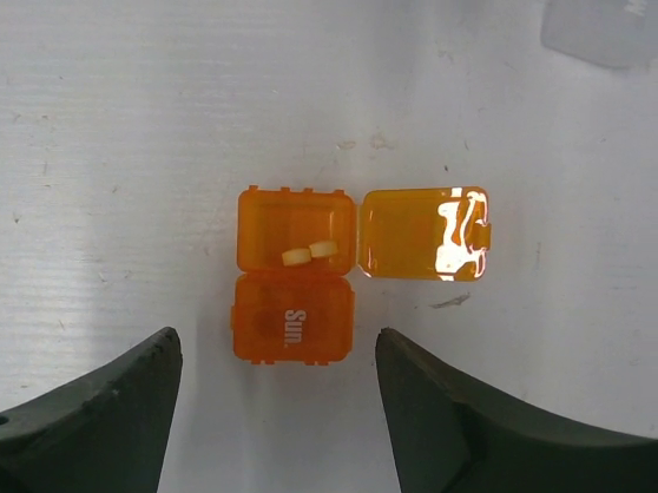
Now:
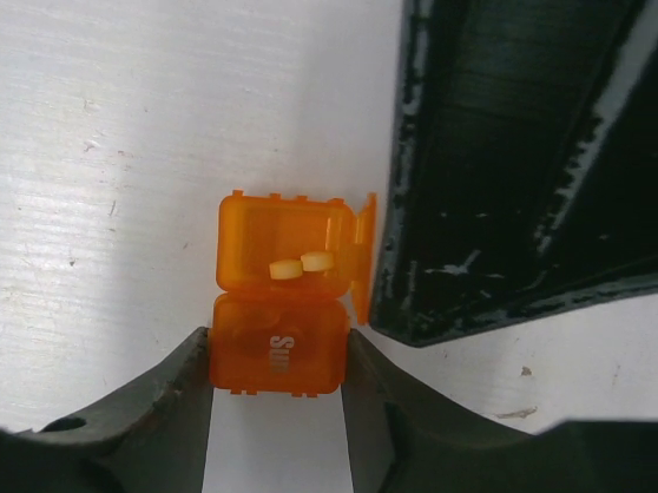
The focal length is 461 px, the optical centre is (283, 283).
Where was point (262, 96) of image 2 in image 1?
[160, 49]
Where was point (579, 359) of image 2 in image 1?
[499, 241]
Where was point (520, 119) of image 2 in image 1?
moved
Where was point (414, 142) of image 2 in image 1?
moved
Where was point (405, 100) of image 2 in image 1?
moved
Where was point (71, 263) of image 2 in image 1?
[16, 221]
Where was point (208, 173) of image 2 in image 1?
[124, 124]
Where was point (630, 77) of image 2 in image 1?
out of view
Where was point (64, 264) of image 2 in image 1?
[10, 223]
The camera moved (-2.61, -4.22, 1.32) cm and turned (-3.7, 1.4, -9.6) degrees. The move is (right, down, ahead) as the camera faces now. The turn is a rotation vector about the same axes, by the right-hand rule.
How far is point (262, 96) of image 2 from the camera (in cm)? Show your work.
Same point in image 1: (160, 49)
Lens distortion: small
Corrected for the turn = (160, 49) rotated by (3.7, -1.4, 9.6) degrees = (188, -10)
Parallax in y = -10 - 96 = -106 px
Pixels from centre = -10 - 283 = -293 px
Depth = (focal length * move down - pixels from centre * move ahead) / parallax = (461 * (-4.22) - (-293) * 1.32) / (-106) = (-1945.42 - (-386.76)) / (-106) = -1558.66 / (-106) = 14.7 cm
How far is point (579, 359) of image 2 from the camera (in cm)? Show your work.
Same point in image 1: (499, 241)
Lens distortion: small
Corrected for the turn = (499, 241) rotated by (3.7, -1.4, 9.6) degrees = (493, 247)
Parallax in y = 247 - 359 = -112 px
Pixels from centre = 247 - 283 = -36 px
Depth = (focal length * move down - pixels from centre * move ahead) / parallax = (461 * (-4.22) - (-36) * 1.32) / (-112) = (-1945.42 - (-47.52)) / (-112) = -1897.9 / (-112) = 16.9 cm
